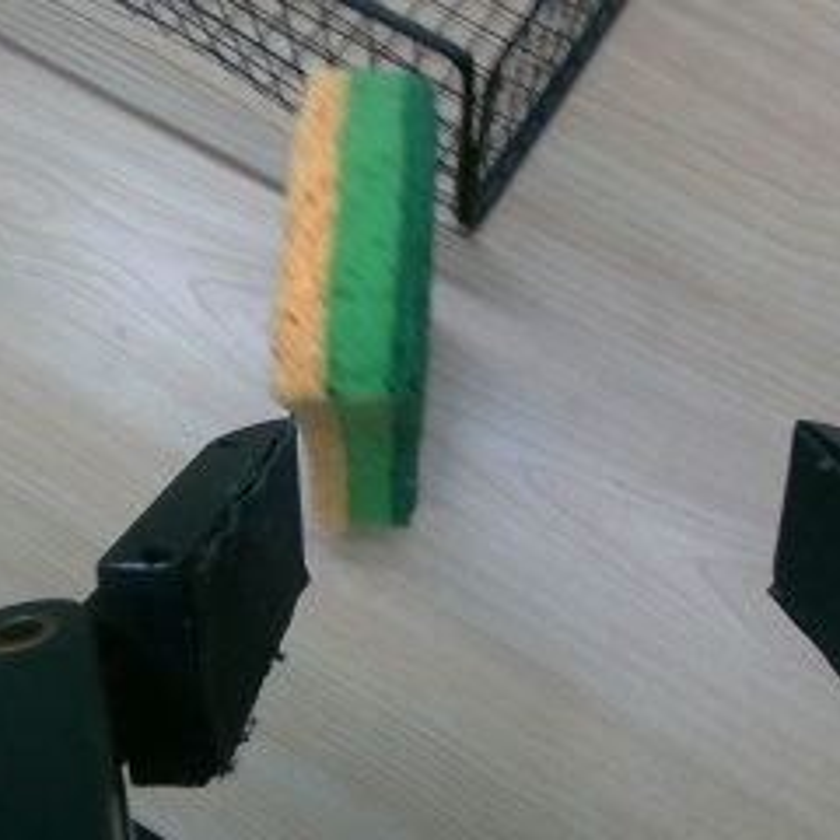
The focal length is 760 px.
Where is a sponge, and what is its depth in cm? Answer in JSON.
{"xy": [358, 215], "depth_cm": 13.4}
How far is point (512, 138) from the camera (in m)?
0.25
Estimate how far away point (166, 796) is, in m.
0.20
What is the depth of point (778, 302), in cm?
24.3
